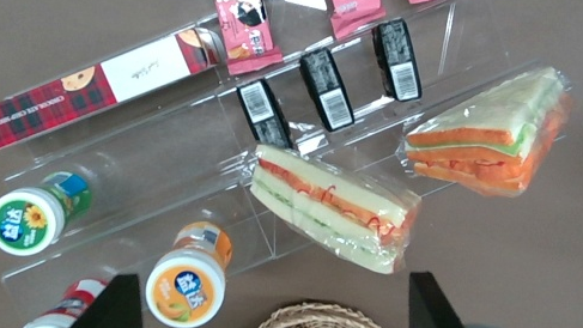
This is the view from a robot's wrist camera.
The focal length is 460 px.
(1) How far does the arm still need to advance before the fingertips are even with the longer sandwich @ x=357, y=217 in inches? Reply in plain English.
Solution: Only counting the approach direction, the longer sandwich @ x=357, y=217 is forward of the fingertip plane by 6.6 inches.
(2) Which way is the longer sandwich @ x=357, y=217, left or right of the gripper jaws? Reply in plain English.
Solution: Relative to the end effector, the longer sandwich @ x=357, y=217 falls on the right.
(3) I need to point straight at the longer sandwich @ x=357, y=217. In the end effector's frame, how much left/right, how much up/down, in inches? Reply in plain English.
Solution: In gripper coordinates, pointing the fingers straight at the longer sandwich @ x=357, y=217 calls for a shift of 1.7 inches right and 1.5 inches down.
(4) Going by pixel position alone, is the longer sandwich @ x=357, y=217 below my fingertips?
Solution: No.
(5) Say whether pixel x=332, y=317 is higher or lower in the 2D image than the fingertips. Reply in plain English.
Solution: In the 2D image, pixel x=332, y=317 appears lower than the fingertips.
